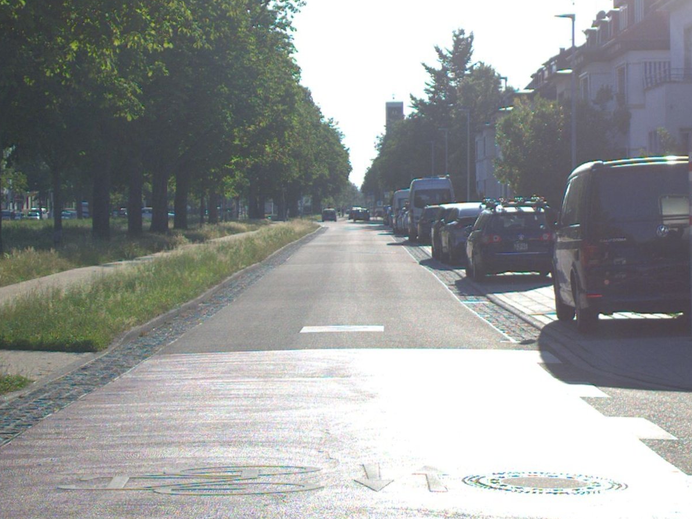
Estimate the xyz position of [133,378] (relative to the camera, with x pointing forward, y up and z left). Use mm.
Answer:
(17326, -1024, 1842)

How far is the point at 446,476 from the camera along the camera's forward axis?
405 inches

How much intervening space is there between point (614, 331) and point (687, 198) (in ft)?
8.90

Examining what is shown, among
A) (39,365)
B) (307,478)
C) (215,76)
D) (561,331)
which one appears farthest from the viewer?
(215,76)

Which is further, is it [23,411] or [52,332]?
[52,332]

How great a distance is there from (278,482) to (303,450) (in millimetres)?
1250

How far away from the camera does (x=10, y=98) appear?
46.1 meters

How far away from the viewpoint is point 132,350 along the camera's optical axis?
69.1 ft

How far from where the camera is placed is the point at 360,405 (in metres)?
14.3

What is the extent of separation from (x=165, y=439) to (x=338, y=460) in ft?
5.22

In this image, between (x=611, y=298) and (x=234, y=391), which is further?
(x=611, y=298)

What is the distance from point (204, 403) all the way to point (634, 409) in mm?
3133

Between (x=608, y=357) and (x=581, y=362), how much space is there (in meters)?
0.74

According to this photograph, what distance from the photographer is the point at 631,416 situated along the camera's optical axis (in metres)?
14.0

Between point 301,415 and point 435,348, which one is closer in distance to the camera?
point 301,415

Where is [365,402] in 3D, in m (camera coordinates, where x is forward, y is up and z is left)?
(14.52, -1.03, -0.14)

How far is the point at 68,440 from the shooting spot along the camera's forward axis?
474 inches

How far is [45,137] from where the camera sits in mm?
48135

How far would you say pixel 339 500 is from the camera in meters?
9.42

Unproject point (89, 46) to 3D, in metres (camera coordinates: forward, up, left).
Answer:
(40.12, 4.28, 5.18)

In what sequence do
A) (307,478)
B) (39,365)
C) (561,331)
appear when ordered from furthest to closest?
(561,331) > (39,365) > (307,478)

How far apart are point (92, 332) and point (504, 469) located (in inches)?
454

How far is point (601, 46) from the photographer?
7508cm
